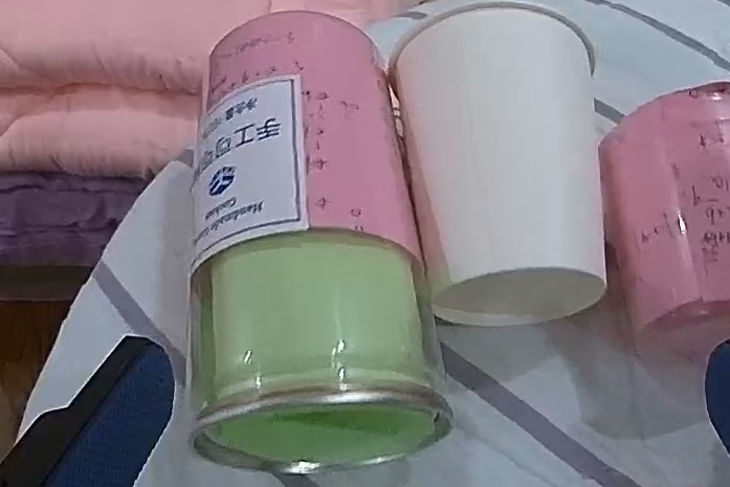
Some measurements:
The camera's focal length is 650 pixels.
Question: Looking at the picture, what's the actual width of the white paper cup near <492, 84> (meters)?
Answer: 0.056

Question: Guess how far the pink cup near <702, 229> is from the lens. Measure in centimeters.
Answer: 16.9

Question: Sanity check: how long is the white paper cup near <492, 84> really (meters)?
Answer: 0.100

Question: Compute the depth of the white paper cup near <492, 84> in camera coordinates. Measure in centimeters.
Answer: 19.1

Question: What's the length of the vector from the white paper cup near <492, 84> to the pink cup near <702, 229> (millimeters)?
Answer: 74

